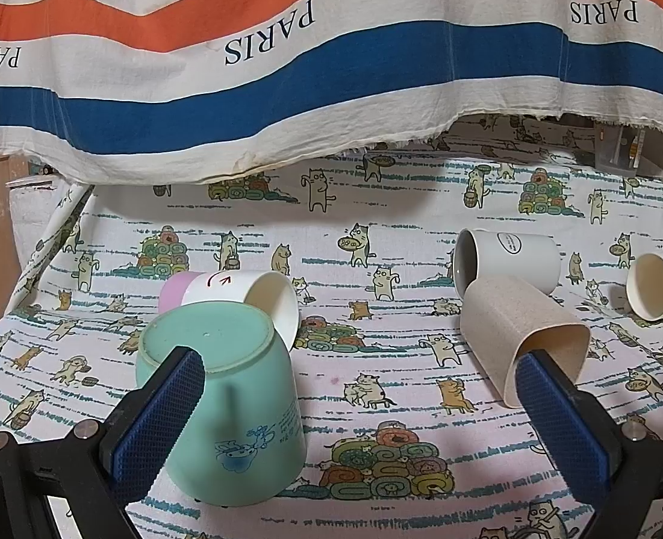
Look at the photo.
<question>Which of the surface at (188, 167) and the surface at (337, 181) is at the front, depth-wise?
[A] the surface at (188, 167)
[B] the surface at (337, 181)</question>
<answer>A</answer>
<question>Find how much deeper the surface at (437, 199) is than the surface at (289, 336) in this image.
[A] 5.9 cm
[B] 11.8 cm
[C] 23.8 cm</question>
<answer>B</answer>
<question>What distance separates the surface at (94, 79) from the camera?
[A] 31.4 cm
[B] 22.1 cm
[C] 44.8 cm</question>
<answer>A</answer>
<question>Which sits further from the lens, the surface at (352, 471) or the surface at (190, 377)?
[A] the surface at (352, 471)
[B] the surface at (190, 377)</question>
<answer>A</answer>
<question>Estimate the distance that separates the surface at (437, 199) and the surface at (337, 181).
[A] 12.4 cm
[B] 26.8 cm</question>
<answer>A</answer>
